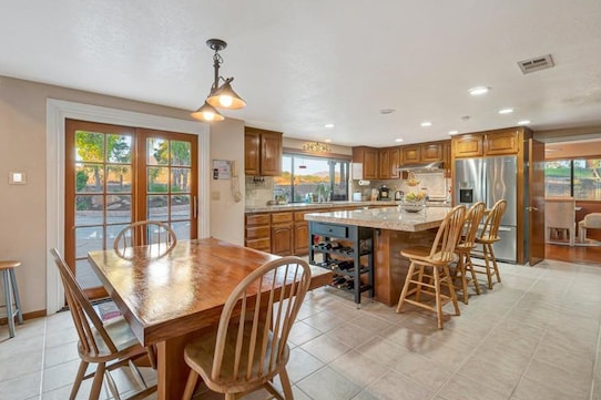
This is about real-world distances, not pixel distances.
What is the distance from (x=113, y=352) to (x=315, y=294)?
7.46 feet

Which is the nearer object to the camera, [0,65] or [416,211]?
[0,65]

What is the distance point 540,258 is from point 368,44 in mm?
5065

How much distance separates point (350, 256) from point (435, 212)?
4.57 feet

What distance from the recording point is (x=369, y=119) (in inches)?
163

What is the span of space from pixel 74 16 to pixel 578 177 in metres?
9.56

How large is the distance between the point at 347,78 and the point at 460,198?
369cm

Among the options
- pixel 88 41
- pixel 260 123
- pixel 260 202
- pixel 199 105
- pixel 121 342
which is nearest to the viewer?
pixel 121 342

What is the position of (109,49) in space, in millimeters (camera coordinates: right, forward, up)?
(-1376, 1981, 1084)

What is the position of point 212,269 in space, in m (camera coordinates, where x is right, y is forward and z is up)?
(-0.52, 1.67, -0.41)

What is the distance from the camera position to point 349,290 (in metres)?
3.25

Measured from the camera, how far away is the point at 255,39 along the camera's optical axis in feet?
6.21

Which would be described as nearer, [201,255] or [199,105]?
[201,255]

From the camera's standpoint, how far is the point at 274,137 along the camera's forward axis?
16.1 feet

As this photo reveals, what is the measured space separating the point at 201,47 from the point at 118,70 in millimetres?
917

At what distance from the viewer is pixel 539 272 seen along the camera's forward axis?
4.32m

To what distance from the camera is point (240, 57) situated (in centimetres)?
215

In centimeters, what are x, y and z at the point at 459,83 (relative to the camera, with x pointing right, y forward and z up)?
(151, 276, 111)

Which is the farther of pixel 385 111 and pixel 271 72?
pixel 385 111

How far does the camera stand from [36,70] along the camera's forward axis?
2.32 m

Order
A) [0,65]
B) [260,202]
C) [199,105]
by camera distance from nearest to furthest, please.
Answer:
[0,65], [199,105], [260,202]

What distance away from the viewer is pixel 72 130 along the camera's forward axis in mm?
2836

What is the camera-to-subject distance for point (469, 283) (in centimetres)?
372
